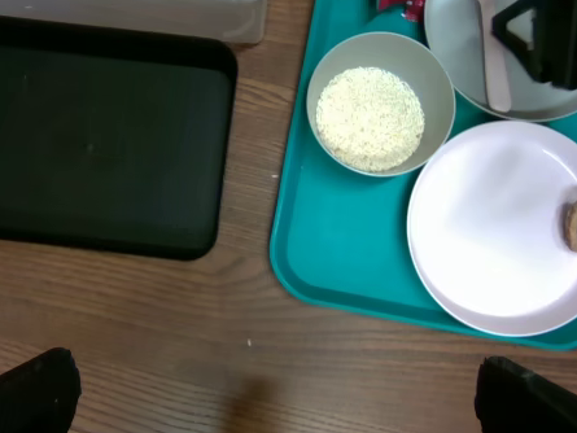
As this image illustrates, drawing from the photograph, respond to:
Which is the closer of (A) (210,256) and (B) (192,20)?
(B) (192,20)

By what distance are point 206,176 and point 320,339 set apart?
0.179 m

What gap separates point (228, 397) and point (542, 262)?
12.06 inches

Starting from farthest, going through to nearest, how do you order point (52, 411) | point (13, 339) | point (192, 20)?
point (13, 339)
point (192, 20)
point (52, 411)

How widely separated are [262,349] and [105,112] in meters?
0.260

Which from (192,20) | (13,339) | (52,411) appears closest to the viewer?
(52,411)

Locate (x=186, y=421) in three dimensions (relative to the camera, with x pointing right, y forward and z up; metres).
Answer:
(-0.091, 0.368, -0.183)

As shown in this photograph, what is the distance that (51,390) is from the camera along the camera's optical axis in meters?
0.083

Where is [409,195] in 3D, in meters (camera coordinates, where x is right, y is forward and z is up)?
(0.109, 0.386, 0.019)

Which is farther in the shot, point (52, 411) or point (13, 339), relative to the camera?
point (13, 339)

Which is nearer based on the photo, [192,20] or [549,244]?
[192,20]

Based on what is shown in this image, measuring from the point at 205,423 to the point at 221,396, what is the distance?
0.090 feet

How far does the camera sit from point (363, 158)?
372 millimetres

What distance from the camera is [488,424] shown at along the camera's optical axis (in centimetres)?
9.1

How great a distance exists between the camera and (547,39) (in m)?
0.283

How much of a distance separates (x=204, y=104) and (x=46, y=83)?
149 millimetres

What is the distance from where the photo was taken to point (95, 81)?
38.6 centimetres

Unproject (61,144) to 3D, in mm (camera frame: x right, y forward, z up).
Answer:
(-209, 382, 66)

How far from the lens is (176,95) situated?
0.388 metres

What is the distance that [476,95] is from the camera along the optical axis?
0.390 m

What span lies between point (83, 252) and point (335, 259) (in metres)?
0.228

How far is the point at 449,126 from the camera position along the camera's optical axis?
35.2 centimetres

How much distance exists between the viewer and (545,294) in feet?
1.243
